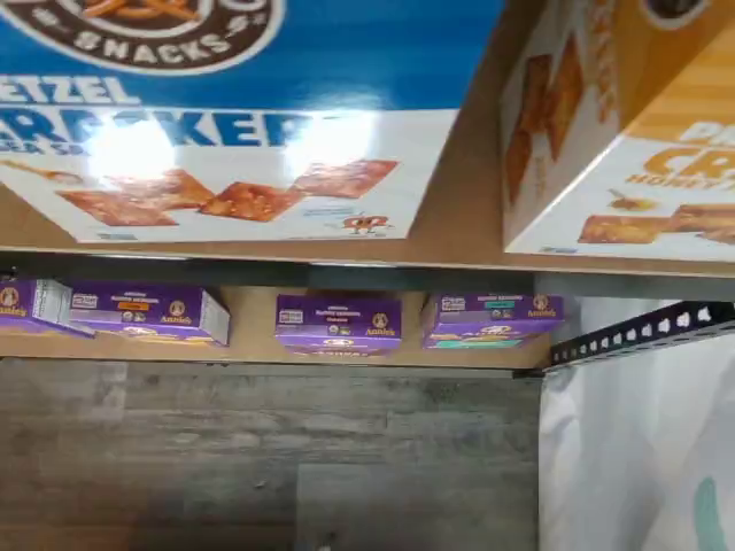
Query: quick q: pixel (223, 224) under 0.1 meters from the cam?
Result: No.
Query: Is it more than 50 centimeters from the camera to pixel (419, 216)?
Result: No.
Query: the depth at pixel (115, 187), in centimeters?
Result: 22.8 centimeters.
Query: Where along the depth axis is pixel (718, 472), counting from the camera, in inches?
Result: 30.5 inches.
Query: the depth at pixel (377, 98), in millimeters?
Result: 170 millimeters.
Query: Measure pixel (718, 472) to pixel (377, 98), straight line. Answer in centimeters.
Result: 75.8 centimeters.
